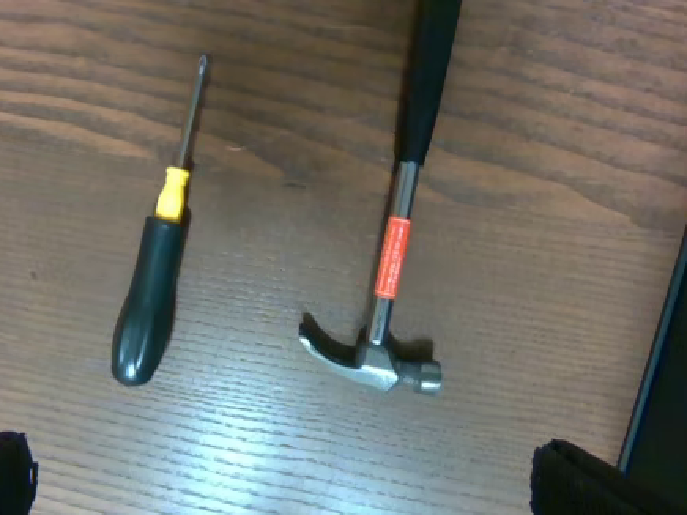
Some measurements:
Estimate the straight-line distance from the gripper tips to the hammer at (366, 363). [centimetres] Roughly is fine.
14 cm away.

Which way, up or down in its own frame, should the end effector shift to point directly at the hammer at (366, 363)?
In the gripper's own frame, pointing straight at the hammer at (366, 363) requires the gripper to move down.

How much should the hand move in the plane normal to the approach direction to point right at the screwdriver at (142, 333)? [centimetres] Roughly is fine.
You'd move 6 cm to the left and 5 cm down.

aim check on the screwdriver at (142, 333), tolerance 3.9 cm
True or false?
false

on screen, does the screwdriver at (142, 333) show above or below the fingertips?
In the image, the screwdriver at (142, 333) is above the fingertips.

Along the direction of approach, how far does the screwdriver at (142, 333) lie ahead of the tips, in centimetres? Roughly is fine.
12 cm ahead.

